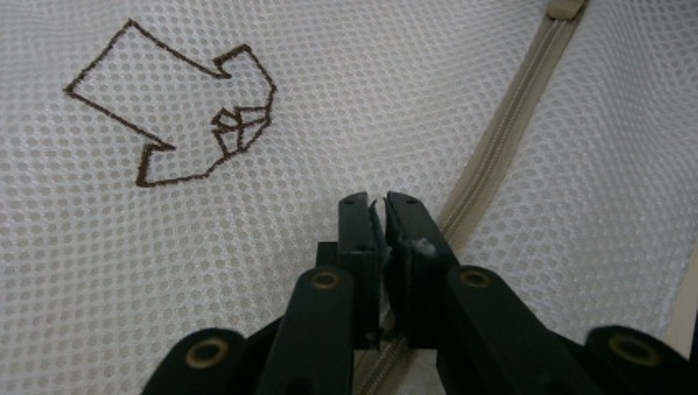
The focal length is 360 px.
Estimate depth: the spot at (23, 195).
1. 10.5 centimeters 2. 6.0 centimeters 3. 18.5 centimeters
1. 10.5 centimeters

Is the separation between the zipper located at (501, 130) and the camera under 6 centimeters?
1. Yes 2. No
2. No

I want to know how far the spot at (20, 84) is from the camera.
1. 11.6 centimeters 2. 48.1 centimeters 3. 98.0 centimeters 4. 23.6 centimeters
1. 11.6 centimeters

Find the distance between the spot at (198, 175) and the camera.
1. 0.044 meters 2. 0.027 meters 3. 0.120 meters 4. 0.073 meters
3. 0.120 meters

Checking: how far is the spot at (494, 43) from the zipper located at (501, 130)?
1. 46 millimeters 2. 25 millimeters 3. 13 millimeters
1. 46 millimeters

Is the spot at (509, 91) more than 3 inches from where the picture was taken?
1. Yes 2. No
1. Yes

